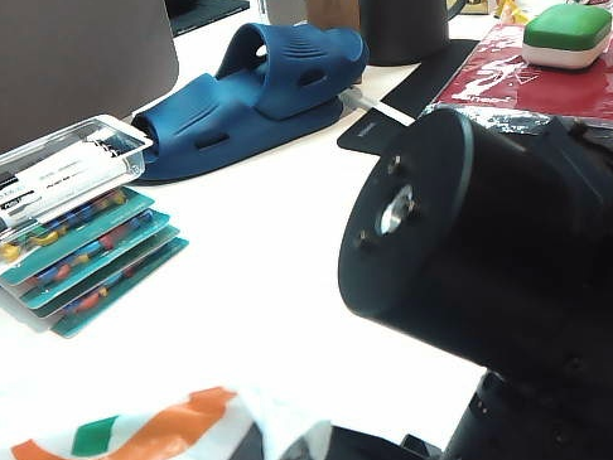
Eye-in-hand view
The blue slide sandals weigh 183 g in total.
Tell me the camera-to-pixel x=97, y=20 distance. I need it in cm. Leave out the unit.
63
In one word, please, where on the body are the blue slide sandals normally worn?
Feet
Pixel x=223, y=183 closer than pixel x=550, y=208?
nope
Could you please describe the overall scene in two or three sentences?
A white tabletop holds a pair of blue slide sandals, a stack of teal-backed packs with colourful contents, and a clear plastic case with markers or similar white items inside. A green and white block rests on a shiny red package at the back right, near a dark mug-like container. A large black cylindrical part, likely belonging to the robot, fills much of the right side, and a white item with orange and green markings is at the bottom left.
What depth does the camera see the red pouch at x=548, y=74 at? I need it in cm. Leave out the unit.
70
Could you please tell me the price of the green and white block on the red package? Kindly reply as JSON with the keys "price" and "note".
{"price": null, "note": "The price can't be told from the photo."}
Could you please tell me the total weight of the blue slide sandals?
183 g in total
